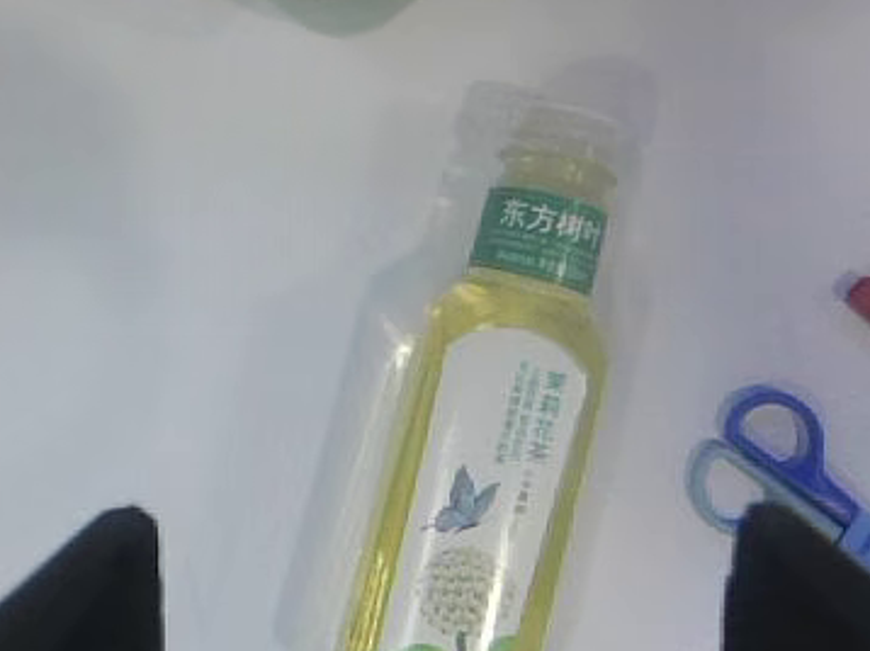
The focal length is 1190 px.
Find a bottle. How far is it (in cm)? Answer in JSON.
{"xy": [496, 423], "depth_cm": 35.5}
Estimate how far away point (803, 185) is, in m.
0.433
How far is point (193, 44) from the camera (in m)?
0.422
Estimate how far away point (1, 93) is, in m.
0.416
